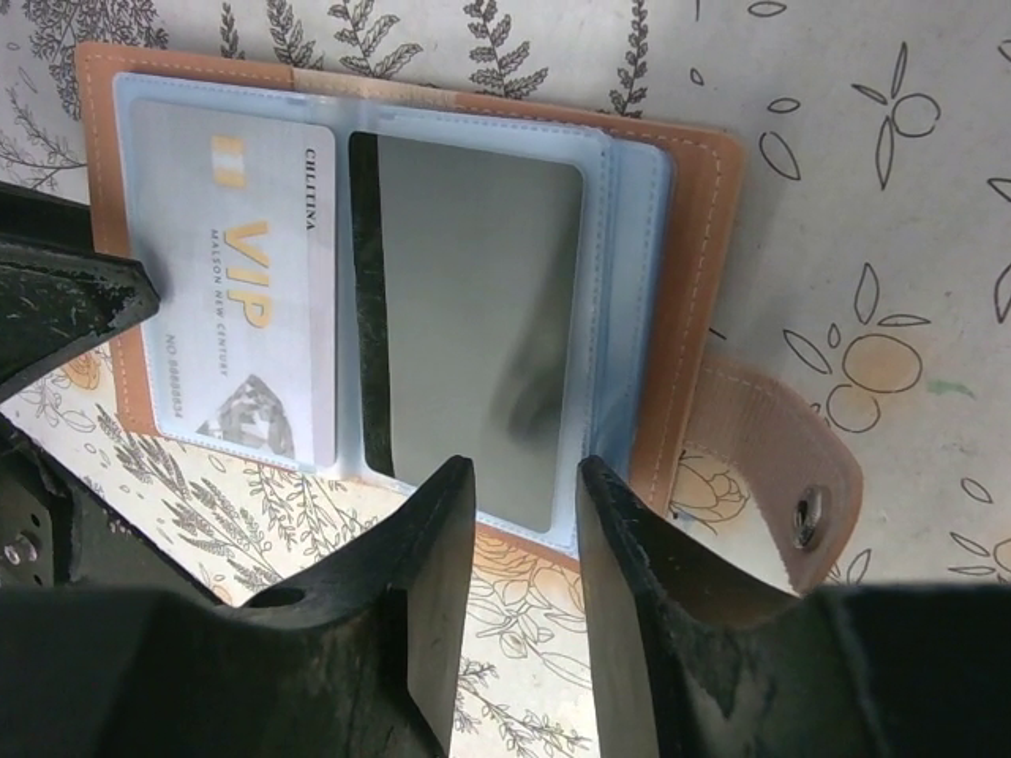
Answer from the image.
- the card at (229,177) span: 9cm
